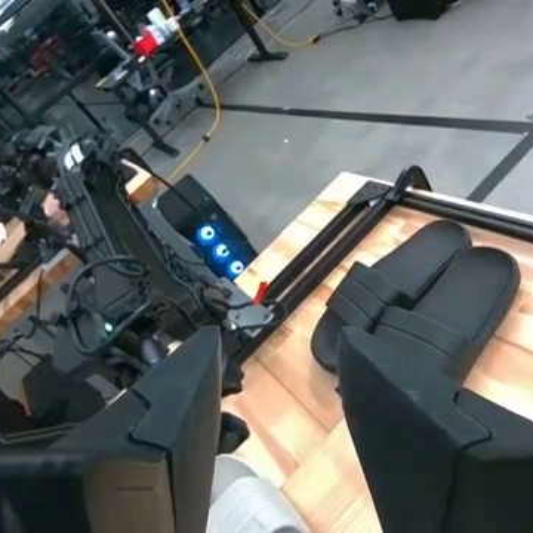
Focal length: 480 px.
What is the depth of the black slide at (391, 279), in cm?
67.0
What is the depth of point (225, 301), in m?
0.728
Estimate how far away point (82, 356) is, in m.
0.460
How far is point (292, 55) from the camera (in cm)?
469.8
